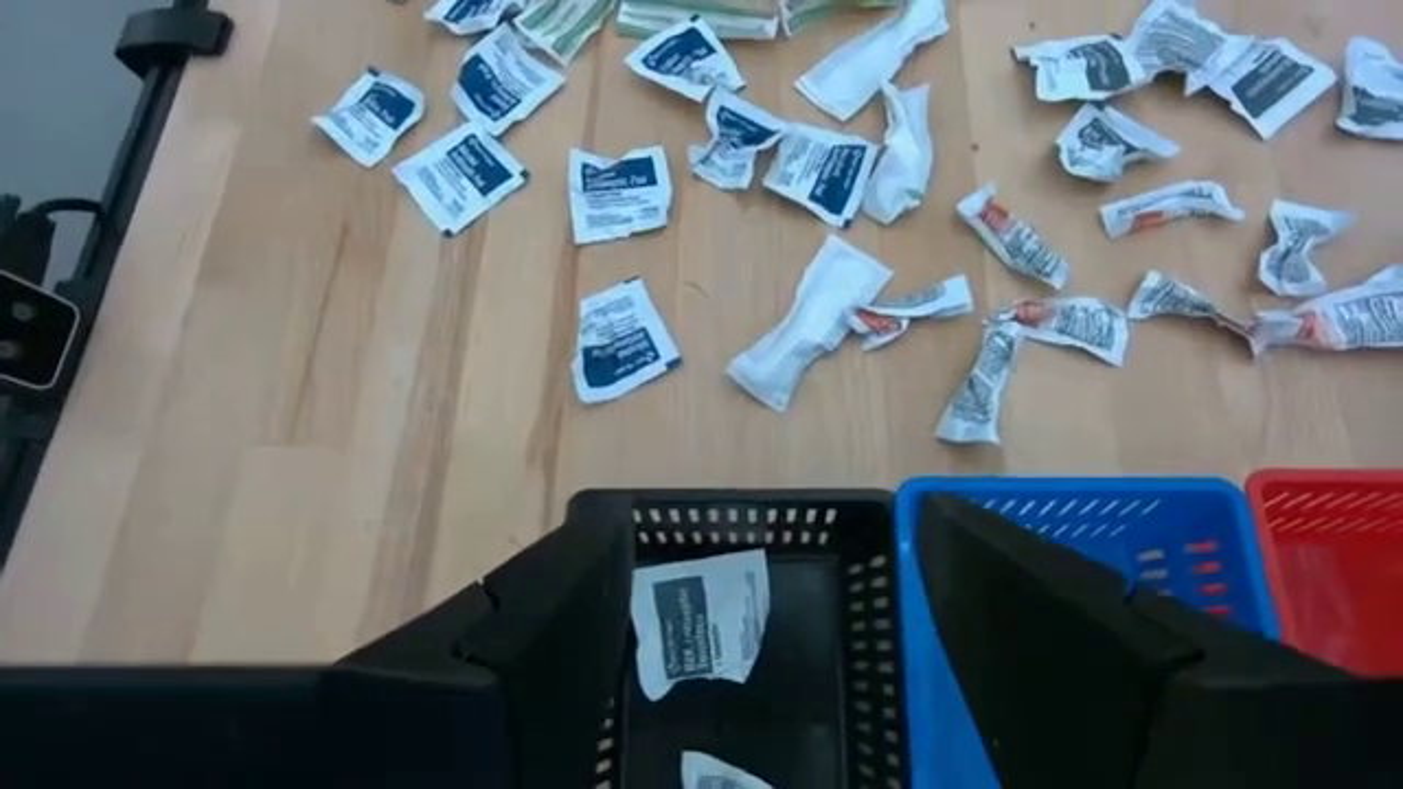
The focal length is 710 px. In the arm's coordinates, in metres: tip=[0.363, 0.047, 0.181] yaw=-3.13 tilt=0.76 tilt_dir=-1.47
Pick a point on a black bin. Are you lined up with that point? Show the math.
Black bin: pixel (766, 575)
Spot straight below the gripper: (768, 623)
Gap right in the picture ≈ 0.000 m
Gap up in the picture ≈ 0.018 m
Picture right, in the arm's axes = (cos(yaw), sin(yaw)) = (cos(-3.13), sin(-3.13)) = (-1.000, -0.012)
Picture up, in the arm's axes = (-sin(yaw), cos(yaw)) = (0.012, -1.000)
Move = gap right × picture right + gap up × picture up = 0.000 × (-1.000, -0.012) + 0.018 × (0.012, -1.000) = (0.000, -0.018) m
Target = tip + move = (0.363, 0.047) + (0.000, -0.018) = (0.363, 0.029) m
Length of the move = √(0.000² + (-0.018)²) = 0.018 m
Lined up (within 0.02 m)? 0.018 < 0.02, so yes
